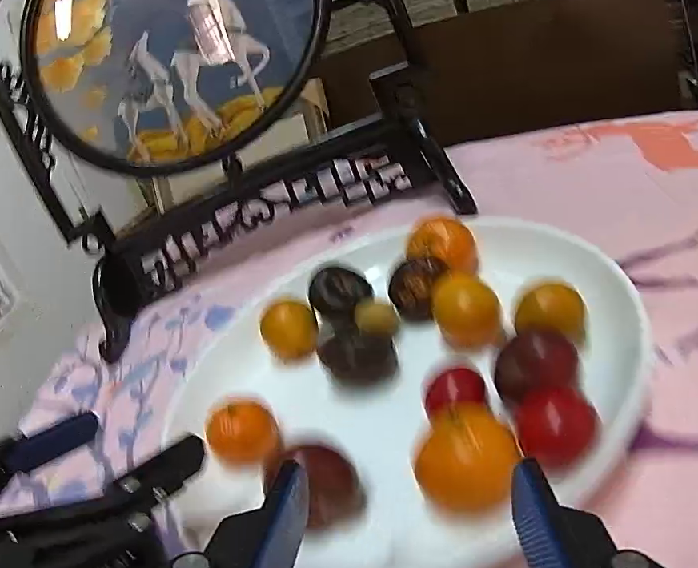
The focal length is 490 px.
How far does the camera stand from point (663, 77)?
0.83 m

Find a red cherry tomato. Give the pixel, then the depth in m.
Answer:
(555,426), 0.159 m

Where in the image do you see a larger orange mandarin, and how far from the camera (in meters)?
[467,469], 0.160 meters

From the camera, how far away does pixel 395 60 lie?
3.572ft

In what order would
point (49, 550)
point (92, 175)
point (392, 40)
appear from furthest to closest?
1. point (92, 175)
2. point (392, 40)
3. point (49, 550)

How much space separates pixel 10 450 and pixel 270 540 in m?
0.17

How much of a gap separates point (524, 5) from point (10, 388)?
155.4cm

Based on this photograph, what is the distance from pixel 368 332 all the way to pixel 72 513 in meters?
0.18

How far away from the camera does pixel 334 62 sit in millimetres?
1151

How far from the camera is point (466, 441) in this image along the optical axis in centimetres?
16.4

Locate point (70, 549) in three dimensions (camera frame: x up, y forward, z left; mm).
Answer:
(-74, 114, 86)

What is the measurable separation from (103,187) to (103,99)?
1.10 meters

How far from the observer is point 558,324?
0.21 metres

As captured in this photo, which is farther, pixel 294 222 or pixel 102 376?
pixel 294 222

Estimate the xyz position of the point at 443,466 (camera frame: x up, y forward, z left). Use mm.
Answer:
(-65, 164, -33)

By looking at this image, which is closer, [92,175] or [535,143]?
[535,143]

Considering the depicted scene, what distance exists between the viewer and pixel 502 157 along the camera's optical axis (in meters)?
0.50

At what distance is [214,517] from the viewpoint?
0.674ft

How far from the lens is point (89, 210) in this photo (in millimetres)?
1333
